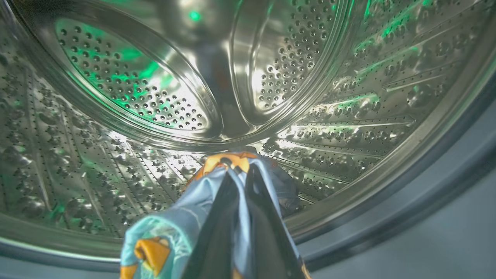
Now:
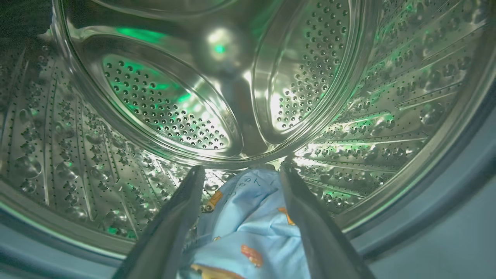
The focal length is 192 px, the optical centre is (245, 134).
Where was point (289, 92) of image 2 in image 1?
[272, 68]
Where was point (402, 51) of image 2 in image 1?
[394, 26]
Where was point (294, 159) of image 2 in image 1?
[277, 141]
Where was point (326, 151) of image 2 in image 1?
[309, 133]
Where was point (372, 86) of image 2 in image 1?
[360, 65]
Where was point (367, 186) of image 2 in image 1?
[349, 171]
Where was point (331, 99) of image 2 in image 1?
[317, 78]
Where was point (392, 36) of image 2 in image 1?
[384, 9]
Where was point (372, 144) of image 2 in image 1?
[356, 127]
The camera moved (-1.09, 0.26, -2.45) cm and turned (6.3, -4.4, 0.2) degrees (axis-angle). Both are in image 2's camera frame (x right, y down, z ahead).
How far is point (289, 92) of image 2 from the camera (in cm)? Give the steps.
In image 1: (272, 68)
Lens distortion: small
Corrected for the turn = (272, 68) rotated by (-6.3, 4.4, -0.2) degrees = (286, 90)
Disparity in x = 286 − 289 = -3 px, too small to triangulate
Estimated depth ≈ 38.3 cm
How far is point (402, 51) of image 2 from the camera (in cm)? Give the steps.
In image 1: (394, 26)
Lens distortion: too large to triangulate
Estimated depth ≈ 26.5 cm
